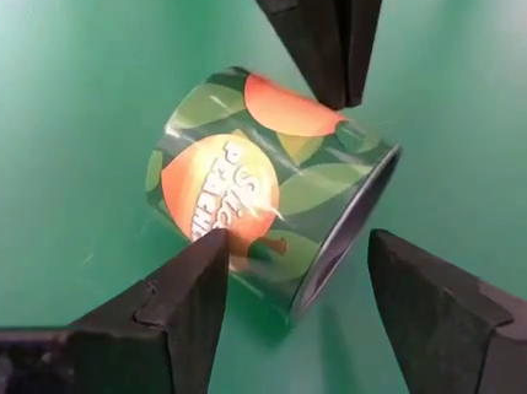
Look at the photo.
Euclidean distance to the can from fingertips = 2cm
